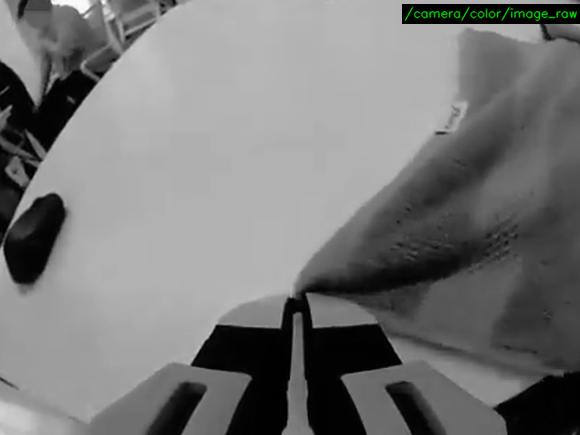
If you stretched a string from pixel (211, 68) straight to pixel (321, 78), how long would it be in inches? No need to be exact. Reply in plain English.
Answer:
distance from pixel (211, 68) to pixel (321, 78) is roughly 6 inches
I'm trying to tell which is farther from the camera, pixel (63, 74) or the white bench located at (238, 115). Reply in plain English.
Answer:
Seen from the camera, of pixel (63, 74) and the white bench located at (238, 115) the further one is pixel (63, 74).
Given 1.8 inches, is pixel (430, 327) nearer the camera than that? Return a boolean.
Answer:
False
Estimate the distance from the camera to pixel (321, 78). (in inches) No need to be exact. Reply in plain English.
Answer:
The estimated depth of pixel (321, 78) from the camera is 9 inches.
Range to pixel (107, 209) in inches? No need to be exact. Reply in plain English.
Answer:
The distance between the lens and pixel (107, 209) is 8 inches.
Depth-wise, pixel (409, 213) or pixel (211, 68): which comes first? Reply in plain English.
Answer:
Of pixel (409, 213) and pixel (211, 68), the shallower in depth is pixel (409, 213).
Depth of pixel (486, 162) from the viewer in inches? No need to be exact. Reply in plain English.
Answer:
Along the camera's viewing axis, pixel (486, 162) is 5 inches out.
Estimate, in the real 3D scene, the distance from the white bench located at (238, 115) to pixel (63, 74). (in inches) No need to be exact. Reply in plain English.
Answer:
The real-world distance between the white bench located at (238, 115) and pixel (63, 74) is approximately 67 inches.
